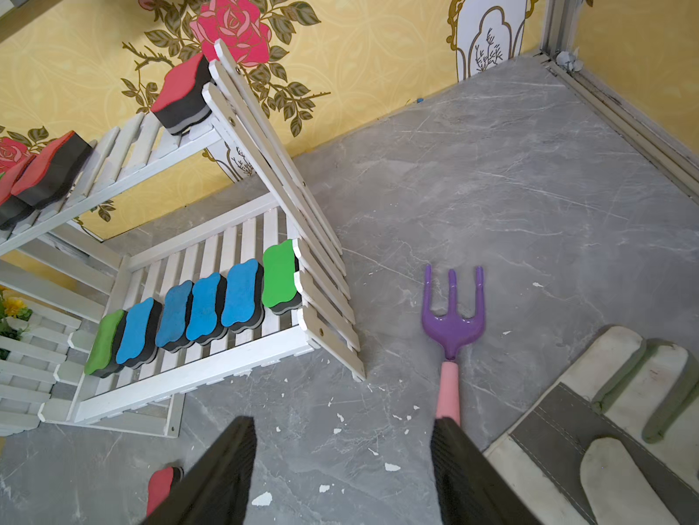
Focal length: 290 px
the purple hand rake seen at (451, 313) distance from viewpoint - 367 millimeters
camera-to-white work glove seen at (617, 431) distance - 268 millimeters
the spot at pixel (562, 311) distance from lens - 337 millimeters
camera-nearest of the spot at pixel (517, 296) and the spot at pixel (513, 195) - The spot at pixel (517, 296)
